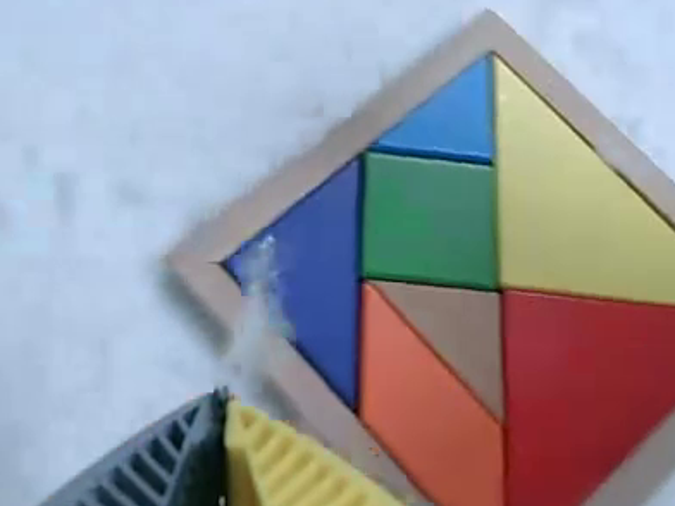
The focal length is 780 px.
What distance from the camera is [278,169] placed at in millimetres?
208

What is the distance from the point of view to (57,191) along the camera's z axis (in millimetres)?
197

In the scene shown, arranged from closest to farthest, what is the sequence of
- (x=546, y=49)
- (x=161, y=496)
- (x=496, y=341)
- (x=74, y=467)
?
(x=161, y=496) → (x=74, y=467) → (x=496, y=341) → (x=546, y=49)

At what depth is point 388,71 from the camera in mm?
223

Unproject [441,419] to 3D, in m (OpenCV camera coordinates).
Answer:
(0.025, 0.040, 0.187)

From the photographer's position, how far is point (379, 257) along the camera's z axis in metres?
0.200

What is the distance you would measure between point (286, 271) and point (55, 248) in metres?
0.059

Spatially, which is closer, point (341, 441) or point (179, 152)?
point (341, 441)

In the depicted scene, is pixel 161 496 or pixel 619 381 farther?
pixel 619 381

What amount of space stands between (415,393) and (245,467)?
0.082 m

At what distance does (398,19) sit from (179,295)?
10.3 cm

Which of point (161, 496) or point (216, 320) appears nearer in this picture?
point (161, 496)

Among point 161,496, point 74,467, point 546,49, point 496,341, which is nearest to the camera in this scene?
point 161,496

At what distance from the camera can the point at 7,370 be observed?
0.180 m

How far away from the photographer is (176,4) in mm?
221

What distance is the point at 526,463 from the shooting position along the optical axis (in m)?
0.188

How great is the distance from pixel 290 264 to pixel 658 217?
100mm

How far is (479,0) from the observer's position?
0.771 ft

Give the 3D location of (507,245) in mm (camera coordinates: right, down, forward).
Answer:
(44, -2, 208)

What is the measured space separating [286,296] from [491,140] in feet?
0.239

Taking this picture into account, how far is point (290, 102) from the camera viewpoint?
8.48 inches

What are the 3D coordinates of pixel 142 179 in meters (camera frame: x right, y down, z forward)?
(-0.051, -0.019, 0.202)

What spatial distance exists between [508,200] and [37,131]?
0.127m
